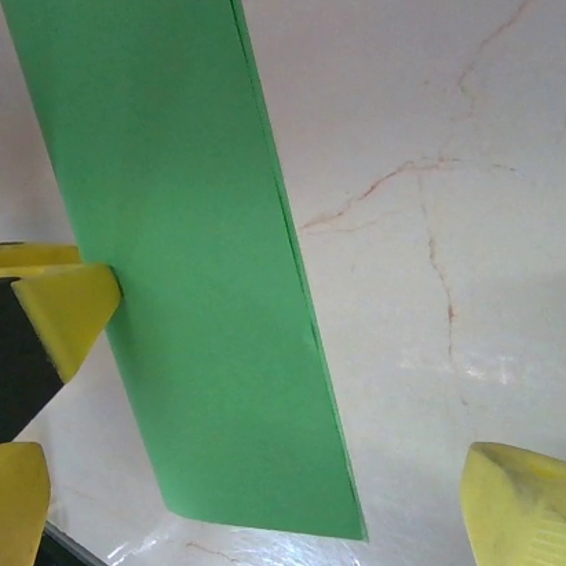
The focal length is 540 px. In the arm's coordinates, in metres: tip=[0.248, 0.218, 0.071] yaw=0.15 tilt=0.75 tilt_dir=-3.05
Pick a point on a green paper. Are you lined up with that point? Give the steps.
Green paper: at (130, 36)
Where the gripper would land if lowered straight down: (419, 340)
Gap right in the image ≈ -0.109 m
Gap up in the image ≈ 0.069 m
Image right, in the arm's axes = (cos(yaw), sin(yaw)) = (cos(0.15), sin(0.15)) = (0.989, 0.149)
Image up, in the arm's axes = (-sin(yaw), cos(yaw)) = (-0.149, 0.989)
Move = gap right · image right + gap up · image up = -0.109 · (0.989, 0.149) + 0.069 · (-0.149, 0.989) = (-0.118, 0.052) m
Target = tip + move = (0.248, 0.218) + (-0.118, 0.052) = (0.130, 0.270) m
Length of the move = √((-0.118)² + 0.052²) = 0.129 m
Lined up (within 0.02 m)? 0.129 ≥ 0.02, so no
